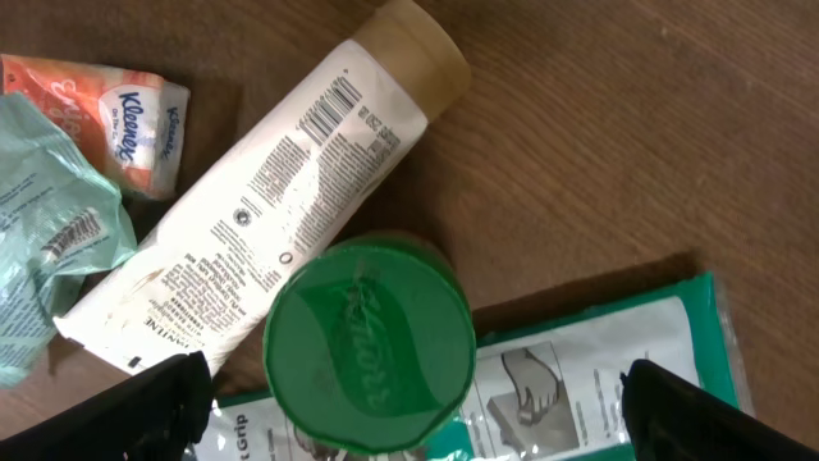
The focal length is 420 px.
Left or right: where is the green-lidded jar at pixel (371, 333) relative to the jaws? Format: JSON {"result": "left"}
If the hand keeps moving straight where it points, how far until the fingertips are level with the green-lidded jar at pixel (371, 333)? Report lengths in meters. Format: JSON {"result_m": 0.030}
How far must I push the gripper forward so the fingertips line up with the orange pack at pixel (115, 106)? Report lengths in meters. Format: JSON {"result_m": 0.115}
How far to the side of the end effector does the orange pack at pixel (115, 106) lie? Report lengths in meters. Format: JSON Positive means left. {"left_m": 0.129}
